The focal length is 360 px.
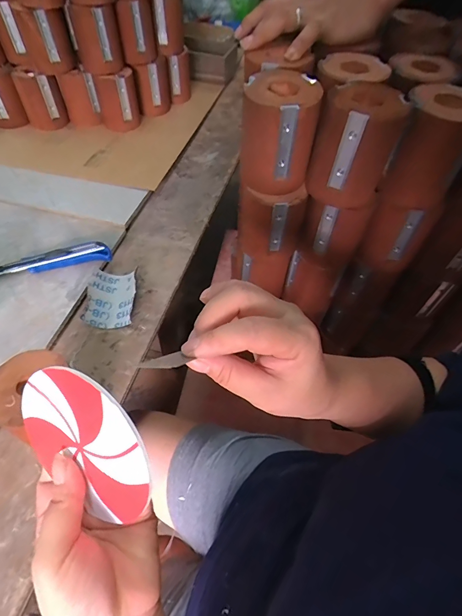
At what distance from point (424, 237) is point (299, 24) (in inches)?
11.33

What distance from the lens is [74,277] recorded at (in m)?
0.520

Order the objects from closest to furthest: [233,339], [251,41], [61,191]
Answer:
1. [233,339]
2. [251,41]
3. [61,191]

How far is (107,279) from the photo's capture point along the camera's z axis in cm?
53.4

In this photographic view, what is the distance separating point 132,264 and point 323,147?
1.065ft

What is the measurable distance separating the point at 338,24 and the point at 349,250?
272 mm

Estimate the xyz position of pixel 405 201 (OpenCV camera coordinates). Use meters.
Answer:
(0.202, -0.122, 0.412)

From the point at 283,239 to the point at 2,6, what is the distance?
27.32 inches

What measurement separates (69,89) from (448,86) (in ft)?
2.262

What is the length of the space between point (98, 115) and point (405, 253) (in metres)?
0.684

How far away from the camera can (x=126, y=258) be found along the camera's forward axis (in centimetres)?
56.7

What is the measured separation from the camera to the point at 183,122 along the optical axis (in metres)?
0.816

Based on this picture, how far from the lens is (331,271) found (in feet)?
1.611

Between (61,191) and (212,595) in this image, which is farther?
(61,191)

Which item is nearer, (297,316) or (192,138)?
(297,316)

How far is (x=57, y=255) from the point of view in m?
0.518

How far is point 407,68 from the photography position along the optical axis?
1.315 ft

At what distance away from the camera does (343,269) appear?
495mm

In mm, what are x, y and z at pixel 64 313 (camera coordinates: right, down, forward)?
(-225, 8, 482)

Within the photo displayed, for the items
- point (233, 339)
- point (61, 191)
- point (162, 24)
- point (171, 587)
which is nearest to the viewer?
point (233, 339)

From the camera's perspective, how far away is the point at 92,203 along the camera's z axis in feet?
2.017

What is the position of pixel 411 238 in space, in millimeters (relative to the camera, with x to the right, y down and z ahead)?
(220, -85, 436)

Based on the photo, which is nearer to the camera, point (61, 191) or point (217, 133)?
point (61, 191)
